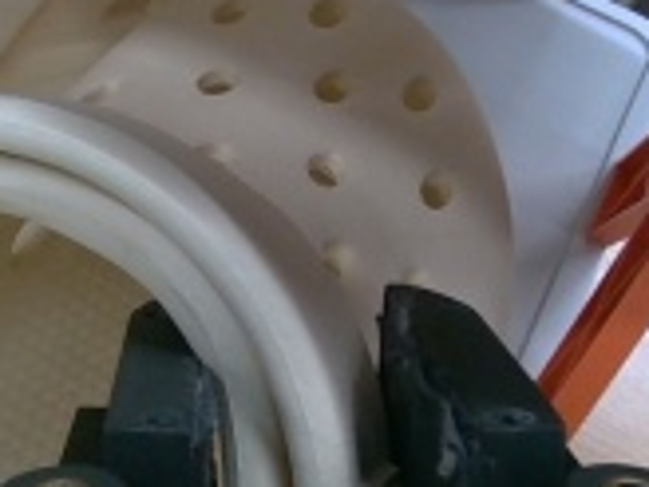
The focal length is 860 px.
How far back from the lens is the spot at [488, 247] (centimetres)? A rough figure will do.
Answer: ~17 cm
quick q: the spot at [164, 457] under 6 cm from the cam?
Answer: No
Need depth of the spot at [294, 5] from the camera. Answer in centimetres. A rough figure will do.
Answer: ~20 cm
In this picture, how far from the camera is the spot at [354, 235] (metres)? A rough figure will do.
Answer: ~0.16 m
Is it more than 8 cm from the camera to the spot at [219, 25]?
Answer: Yes
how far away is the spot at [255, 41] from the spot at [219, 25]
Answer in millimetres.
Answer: ~10 mm
